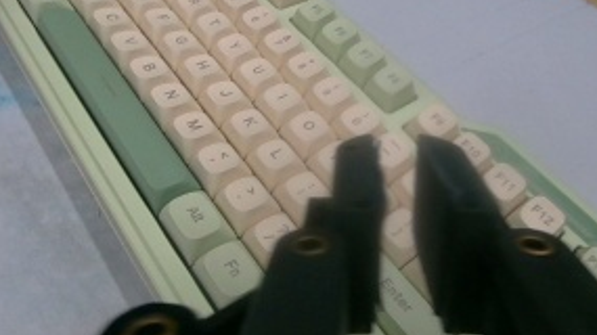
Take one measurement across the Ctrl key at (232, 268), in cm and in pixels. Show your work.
Physical size ~ 1.7 cm
Edges: (203, 288), (250, 257)
Size in pixels = sqrt((250 - 203)**2 + (288 - 257)**2) = 56 px
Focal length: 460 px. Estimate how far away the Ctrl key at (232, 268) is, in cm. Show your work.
Depth = focal length * physical size / size in pixels = 460 * 1.7 / 56 = 14.0 cm
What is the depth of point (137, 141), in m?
0.17
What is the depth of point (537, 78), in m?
0.29
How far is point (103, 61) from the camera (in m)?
0.19
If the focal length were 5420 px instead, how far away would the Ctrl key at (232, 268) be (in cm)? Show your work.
Depth = focal length * physical size / size in pixels = 5420 * 1.7 / 56 = 164.5 cm
